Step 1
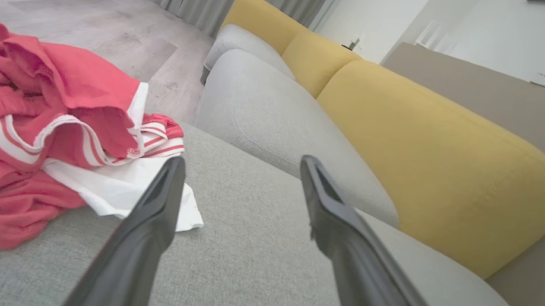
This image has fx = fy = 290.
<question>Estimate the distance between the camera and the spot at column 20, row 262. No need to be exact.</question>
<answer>It's 16 centimetres away.</answer>
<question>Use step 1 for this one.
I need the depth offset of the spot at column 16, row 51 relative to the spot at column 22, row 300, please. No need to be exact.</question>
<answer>4 centimetres farther.</answer>
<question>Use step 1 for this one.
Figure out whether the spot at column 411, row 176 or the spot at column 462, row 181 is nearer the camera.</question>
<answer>That would be the spot at column 462, row 181.</answer>
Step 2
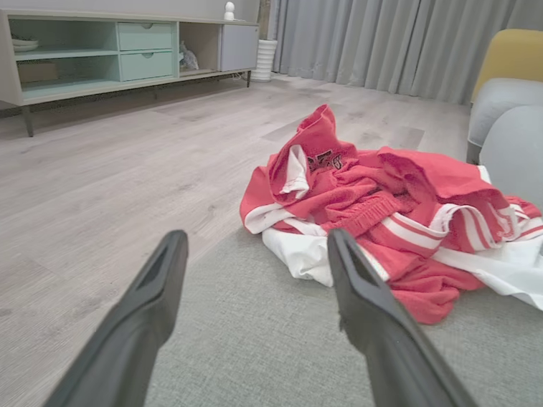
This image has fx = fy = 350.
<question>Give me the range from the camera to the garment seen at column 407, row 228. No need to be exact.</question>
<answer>Somewhere near 27 centimetres.</answer>
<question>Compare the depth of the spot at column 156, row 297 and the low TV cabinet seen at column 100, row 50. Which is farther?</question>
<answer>Probably the low TV cabinet seen at column 100, row 50.</answer>
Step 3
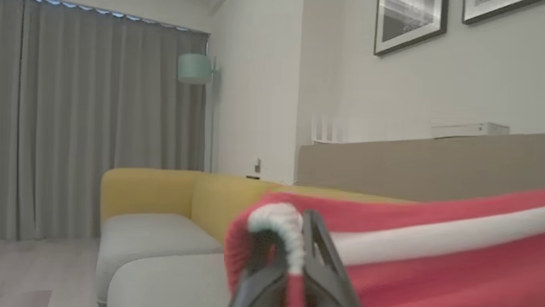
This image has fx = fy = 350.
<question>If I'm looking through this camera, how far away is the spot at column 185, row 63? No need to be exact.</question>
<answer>Around 330 centimetres.</answer>
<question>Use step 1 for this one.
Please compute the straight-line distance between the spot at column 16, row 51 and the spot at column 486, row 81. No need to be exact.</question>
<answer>Roughly 154 centimetres in a straight line.</answer>
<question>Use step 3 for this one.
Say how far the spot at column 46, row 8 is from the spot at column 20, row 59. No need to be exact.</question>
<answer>I'd say 51 centimetres.</answer>
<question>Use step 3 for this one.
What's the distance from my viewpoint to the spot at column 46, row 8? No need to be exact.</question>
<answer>Approximately 327 centimetres.</answer>
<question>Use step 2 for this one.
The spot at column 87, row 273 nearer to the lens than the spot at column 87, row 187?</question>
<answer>Yes.</answer>
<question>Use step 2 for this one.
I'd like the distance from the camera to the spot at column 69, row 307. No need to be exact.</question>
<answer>71 centimetres, roughly.</answer>
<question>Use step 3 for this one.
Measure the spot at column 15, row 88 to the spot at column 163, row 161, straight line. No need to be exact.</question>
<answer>137 centimetres</answer>
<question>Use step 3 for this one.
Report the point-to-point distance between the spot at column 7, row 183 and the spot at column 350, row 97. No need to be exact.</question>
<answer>Approximately 299 centimetres.</answer>
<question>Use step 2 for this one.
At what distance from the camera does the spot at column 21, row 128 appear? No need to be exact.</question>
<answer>164 centimetres, roughly.</answer>
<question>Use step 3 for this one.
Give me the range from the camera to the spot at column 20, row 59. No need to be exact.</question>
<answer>Maybe 317 centimetres.</answer>
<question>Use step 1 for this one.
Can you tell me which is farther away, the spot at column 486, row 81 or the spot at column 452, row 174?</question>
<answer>Farther: the spot at column 486, row 81</answer>
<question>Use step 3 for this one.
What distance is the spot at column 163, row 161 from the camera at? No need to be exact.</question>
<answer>That's 366 centimetres.</answer>
